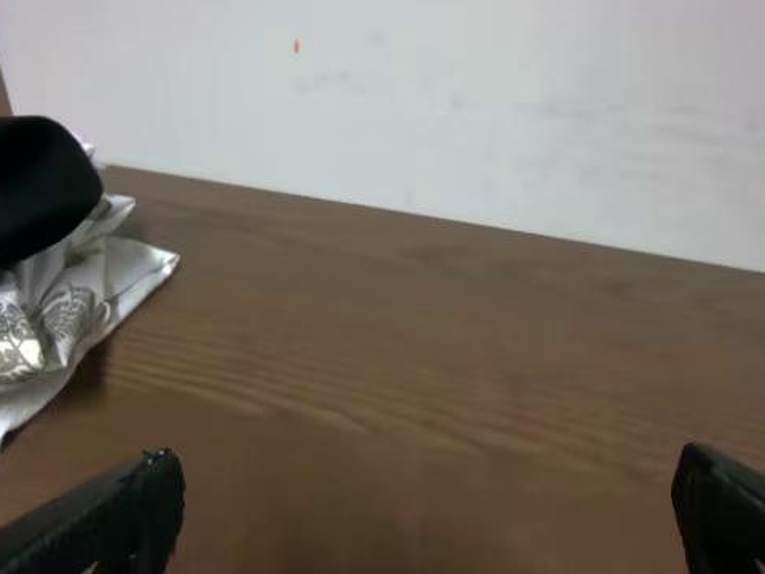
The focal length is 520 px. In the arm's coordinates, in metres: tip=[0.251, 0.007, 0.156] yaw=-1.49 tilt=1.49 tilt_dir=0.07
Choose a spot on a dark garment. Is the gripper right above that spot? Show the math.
Dark garment: at (3, 182)
Where the gripper would land: below the image
Error right in the image ≈ -0.226 m
Error up in the image ≈ 0.206 m
Image right, in the arm's axes = (cos(yaw), sin(yaw)) = (cos(-1.49), sin(-1.49)) = (0.081, -0.997)
Image up, in the arm's axes = (-sin(yaw), cos(yaw)) = (0.997, 0.081)
Move = error right * image right + error up * image up = -0.226 * (0.081, -0.997) + 0.206 * (0.997, 0.081) = (0.187, 0.242) m
Goal = tip + move = (0.251, 0.007) + (0.187, 0.242) = (0.438, 0.249) m
Length of the move = sqrt(0.187^2 + 0.242^2) = 0.306 m
Lined up (within 0.02 m)? 0.306 >= 0.02, so no
